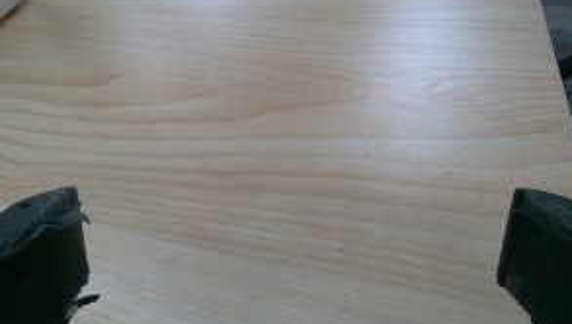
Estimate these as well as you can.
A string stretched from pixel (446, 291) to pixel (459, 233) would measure 21 mm.
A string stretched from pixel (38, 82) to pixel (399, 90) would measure 170 mm.
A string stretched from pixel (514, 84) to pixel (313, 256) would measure 118 mm.
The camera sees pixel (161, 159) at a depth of 161 mm.
